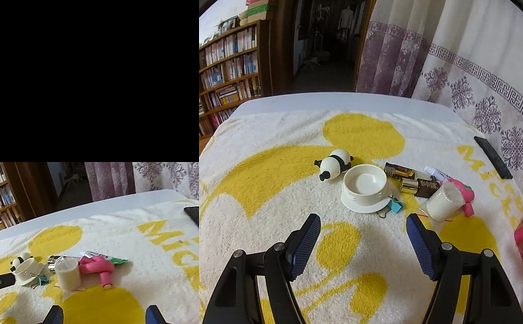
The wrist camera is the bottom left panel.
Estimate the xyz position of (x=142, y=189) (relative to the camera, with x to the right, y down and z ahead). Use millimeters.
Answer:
(176, -227, 662)

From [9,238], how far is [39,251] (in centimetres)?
21.5

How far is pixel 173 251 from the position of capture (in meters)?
0.278

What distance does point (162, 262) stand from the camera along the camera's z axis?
0.262 meters

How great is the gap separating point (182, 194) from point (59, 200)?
2.706 meters

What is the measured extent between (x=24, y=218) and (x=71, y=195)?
1.567 meters

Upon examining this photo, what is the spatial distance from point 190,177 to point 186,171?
0.084 feet

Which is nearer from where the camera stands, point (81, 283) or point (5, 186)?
point (81, 283)

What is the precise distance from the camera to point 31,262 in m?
0.308

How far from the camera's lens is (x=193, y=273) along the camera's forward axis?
0.735 feet

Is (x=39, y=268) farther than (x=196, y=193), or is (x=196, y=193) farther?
(x=196, y=193)

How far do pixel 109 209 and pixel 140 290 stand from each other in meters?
0.334

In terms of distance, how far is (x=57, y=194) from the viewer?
3.023m

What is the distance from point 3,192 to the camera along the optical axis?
1.440 metres

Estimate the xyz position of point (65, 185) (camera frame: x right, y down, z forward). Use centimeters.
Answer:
(-74.9, -129.9, 351.8)

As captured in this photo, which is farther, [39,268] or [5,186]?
[5,186]

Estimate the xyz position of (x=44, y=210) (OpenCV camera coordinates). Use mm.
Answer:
(-618, -377, 1805)

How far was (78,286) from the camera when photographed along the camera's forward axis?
0.830ft

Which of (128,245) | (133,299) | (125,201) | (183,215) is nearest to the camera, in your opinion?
(133,299)

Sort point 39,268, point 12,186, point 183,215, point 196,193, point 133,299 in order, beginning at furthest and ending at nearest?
1. point 12,186
2. point 196,193
3. point 183,215
4. point 39,268
5. point 133,299

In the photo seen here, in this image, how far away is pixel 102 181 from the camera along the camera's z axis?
74.7 centimetres

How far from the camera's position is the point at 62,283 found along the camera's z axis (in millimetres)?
246

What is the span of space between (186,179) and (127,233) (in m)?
0.294
